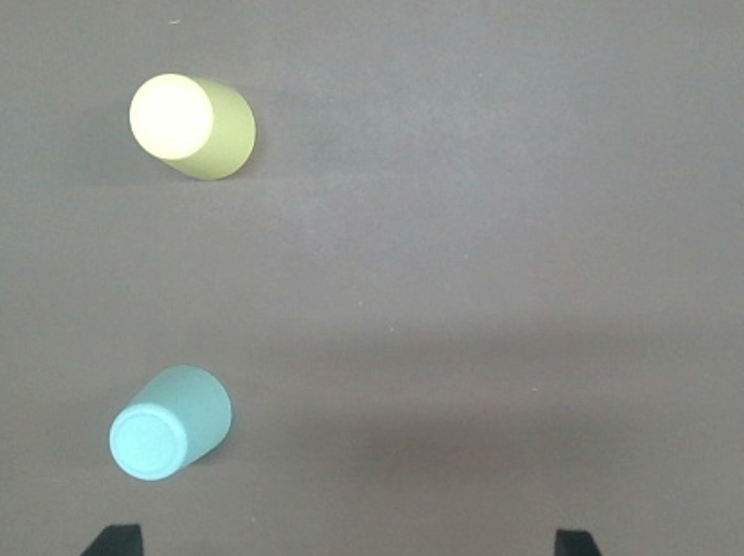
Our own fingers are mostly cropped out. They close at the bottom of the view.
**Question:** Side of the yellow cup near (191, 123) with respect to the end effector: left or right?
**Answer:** left

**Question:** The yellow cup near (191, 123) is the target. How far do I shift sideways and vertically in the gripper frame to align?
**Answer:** Left: 0.126 m, up: 0.137 m.

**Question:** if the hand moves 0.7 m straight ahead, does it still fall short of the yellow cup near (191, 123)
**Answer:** No.

